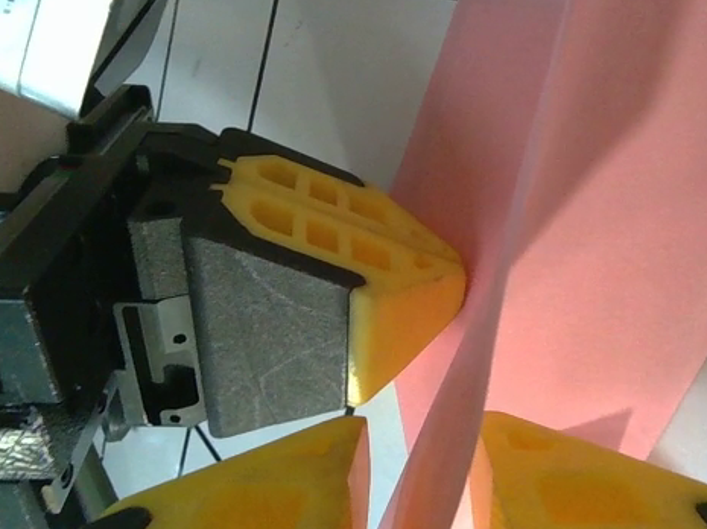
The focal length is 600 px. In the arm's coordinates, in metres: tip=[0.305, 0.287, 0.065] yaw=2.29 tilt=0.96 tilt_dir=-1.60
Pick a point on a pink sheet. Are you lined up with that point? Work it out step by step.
Pink sheet: at (619, 142)
Spot straight below the gripper: (591, 403)
Error right in the picture ≈ 0.012 m
Error up in the picture ≈ 0.055 m
Picture right, in the arm's axes = (cos(yaw), sin(yaw)) = (cos(2.29), sin(2.29)) = (-0.659, 0.752)
Picture up, in the arm's axes = (-sin(yaw), cos(yaw)) = (-0.752, -0.659)
Move = error right · picture right + error up · picture up = 0.012 · (-0.659, 0.752) + 0.055 · (-0.752, -0.659) = (-0.049, -0.027) m
New position = tip + move = (0.305, 0.287) + (-0.049, -0.027) = (0.256, 0.260) m
Distance to move = √((-0.049)² + (-0.027)²) = 0.056 m
Lined up (within 0.02 m)? 0.056 ≥ 0.02, so no
